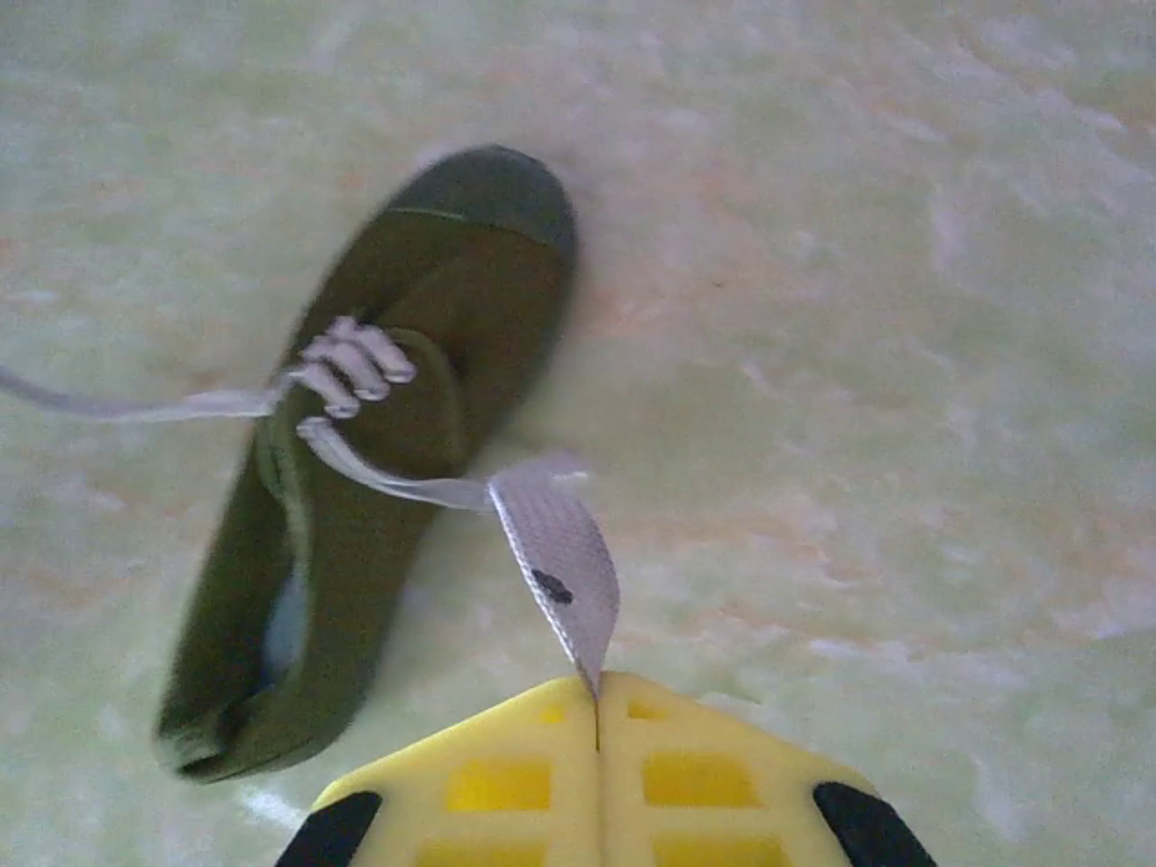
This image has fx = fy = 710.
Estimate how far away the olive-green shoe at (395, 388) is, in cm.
25.6
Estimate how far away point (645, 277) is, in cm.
30.5
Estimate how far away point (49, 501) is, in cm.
32.8
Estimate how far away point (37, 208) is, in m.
0.371
